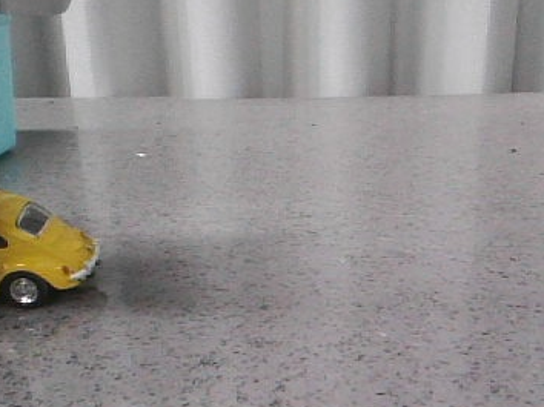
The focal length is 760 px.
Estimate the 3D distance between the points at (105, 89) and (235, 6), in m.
0.149
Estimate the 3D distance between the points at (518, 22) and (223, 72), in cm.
31.1
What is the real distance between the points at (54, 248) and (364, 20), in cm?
48.5
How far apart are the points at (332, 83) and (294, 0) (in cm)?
11.6
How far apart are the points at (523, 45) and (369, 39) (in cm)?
17.5
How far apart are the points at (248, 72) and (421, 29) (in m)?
0.177
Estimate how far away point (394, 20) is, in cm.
78.1
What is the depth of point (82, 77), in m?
0.723
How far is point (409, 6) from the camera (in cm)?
76.5
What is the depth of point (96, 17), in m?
0.708
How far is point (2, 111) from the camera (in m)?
0.524
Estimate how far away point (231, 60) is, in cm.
71.9
